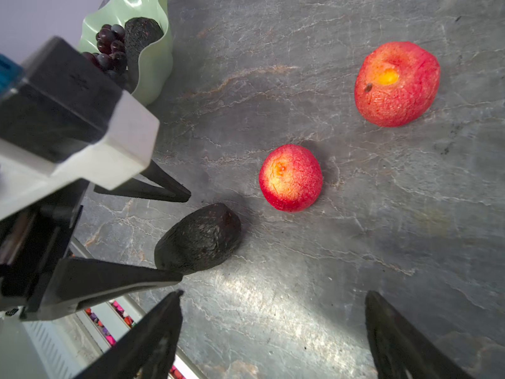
Question: What would you say the width of the red apple @ x=398, y=76 is (centimeters)? Leave out the unit.
Answer: 5.4

Question: Measure the straight-line distance from the fruit bowl @ x=152, y=57 to the red apple @ x=398, y=76. Measure in centimeters. Leave out the unit.
Answer: 27.2

Question: how far away is the fruit bowl from the camera in this shot
Measure in centimeters. Leave out the unit.
Answer: 26.1

Question: Give me the depth of the red apple @ x=398, y=76. Measure in centimeters. Leave out the unit.
Answer: 14.5

